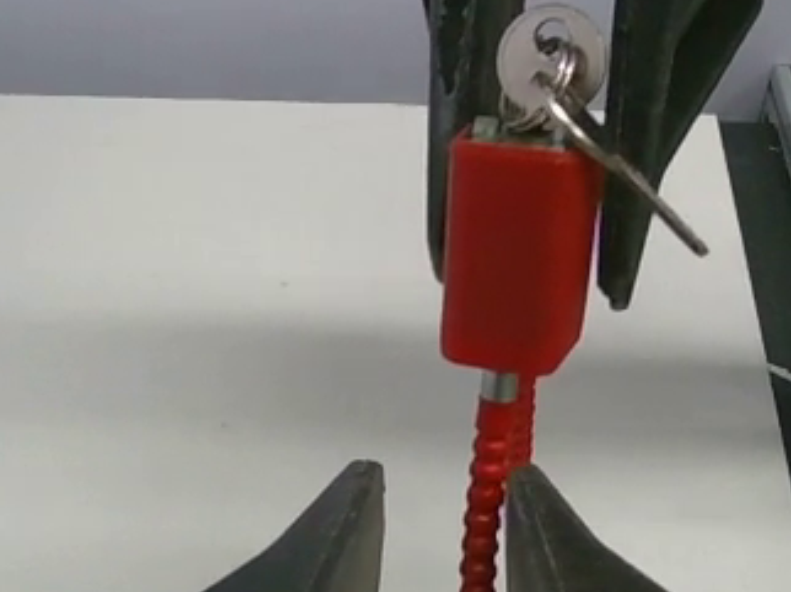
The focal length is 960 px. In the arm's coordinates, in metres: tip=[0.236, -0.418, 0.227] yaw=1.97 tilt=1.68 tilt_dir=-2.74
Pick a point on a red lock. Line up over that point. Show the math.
Red lock: at (519, 200)
Spot straight below the gripper: (438, 480)
Offset right in the image ~ 0.011 m
Offset up in the image ~ 0.005 m
Image right, in the arm's axes = (cos(yaw), sin(yaw)) = (cos(1.97), sin(1.97)) = (-0.389, 0.921)
Image up, in the arm's axes = (-sin(yaw), cos(yaw)) = (-0.921, -0.389)
Move = offset right * image right + offset up * image up = 0.011 * (-0.389, 0.921) + 0.005 * (-0.921, -0.389) = (-0.009, 0.008) m
Goal = tip + move = (0.236, -0.418) + (-0.009, 0.008) = (0.227, -0.410) m
Distance to move = sqrt((-0.009)**2 + 0.008**2) = 0.012 m
Lined up to begin with (within 0.02 m)? 0.012 < 0.02, so yes
